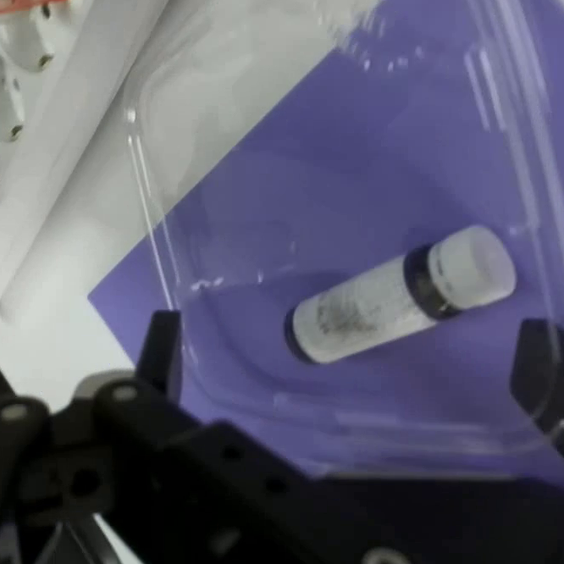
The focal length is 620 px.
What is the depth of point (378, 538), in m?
0.073
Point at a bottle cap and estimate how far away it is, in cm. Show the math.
Position in the image: (471, 267)
Opposite edges: (436, 286), (507, 251)
Size in the image = √((507 − 436)² + (286 − 251)²) = 79 px
Real size ≈ 2.3 cm
Distance from the camera = focal length × real size ÷ size in the image = 620 × 2.3 ÷ 79 = 18.1 cm
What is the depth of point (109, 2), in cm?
20.5
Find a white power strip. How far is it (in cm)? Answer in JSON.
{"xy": [49, 59], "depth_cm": 22.9}
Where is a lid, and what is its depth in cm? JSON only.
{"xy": [335, 116], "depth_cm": 20.5}
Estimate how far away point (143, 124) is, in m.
0.264
